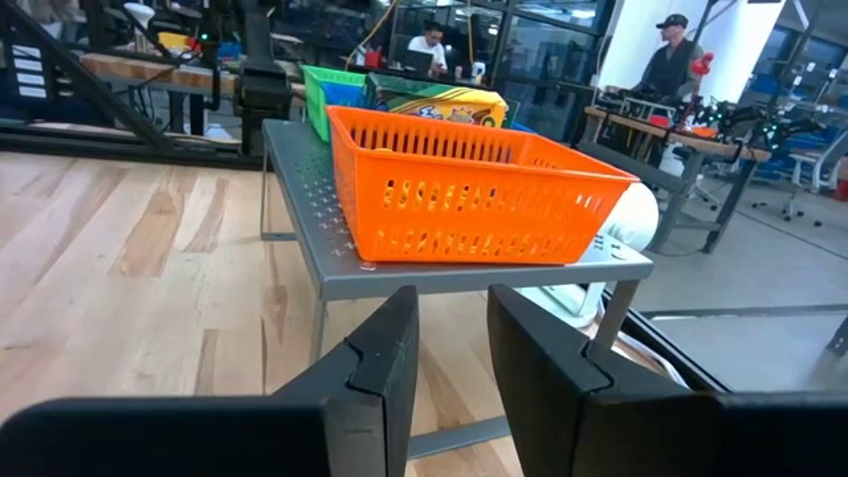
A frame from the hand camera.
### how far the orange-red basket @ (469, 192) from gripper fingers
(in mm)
My estimate: 107 mm.

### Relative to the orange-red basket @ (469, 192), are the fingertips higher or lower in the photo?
The fingertips are lower in the photo.

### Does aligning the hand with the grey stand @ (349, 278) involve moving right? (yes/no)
no

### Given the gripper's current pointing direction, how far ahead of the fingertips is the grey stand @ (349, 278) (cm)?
Approximately 7.9 cm.

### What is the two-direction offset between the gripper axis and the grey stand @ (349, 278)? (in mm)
Shift 43 mm to the left and 30 mm down.

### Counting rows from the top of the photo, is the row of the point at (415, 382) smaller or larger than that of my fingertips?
The row number is larger for the point at (415, 382).

